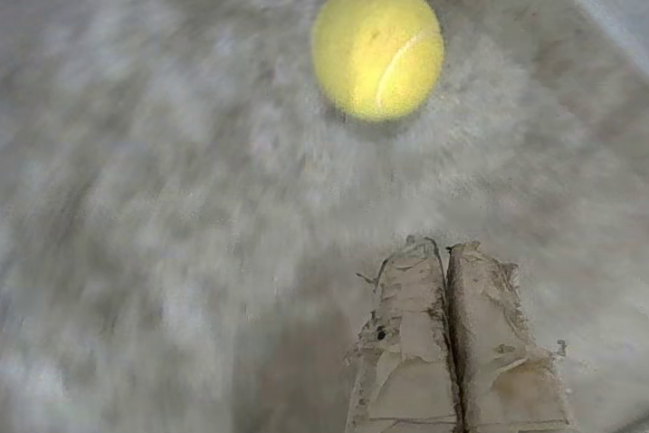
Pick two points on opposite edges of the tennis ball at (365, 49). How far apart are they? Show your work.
Actual size ≈ 6.4 cm
Opposite edges: (311, 53), (445, 45)
Apparent size = √((445 - 311)² + (53 - 45)²) = 134 px
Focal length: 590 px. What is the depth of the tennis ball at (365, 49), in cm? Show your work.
Distance from the camera = focal length · actual size / apparent size = 590 · 6.4 / 134 = 28.2 cm
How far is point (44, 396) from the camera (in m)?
0.43
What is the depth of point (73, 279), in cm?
38.5
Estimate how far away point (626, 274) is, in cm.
39.7
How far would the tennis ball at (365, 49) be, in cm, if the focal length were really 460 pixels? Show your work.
Distance from the camera = focal length · actual size / apparent size = 460 · 6.4 / 134 = 22.0 cm
